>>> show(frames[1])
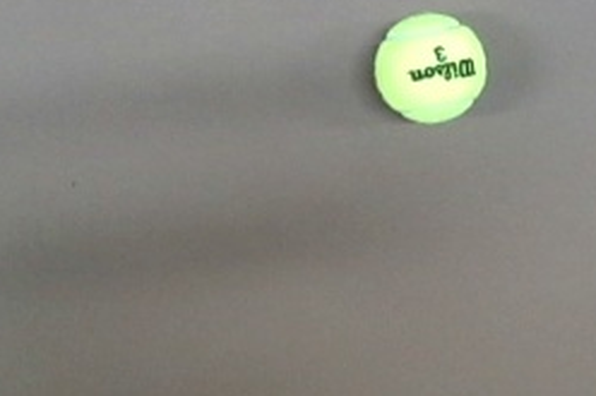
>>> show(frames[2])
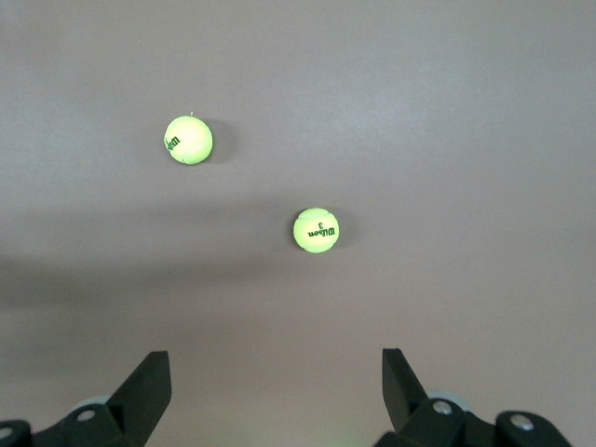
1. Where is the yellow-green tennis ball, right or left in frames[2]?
left
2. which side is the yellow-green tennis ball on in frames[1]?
right
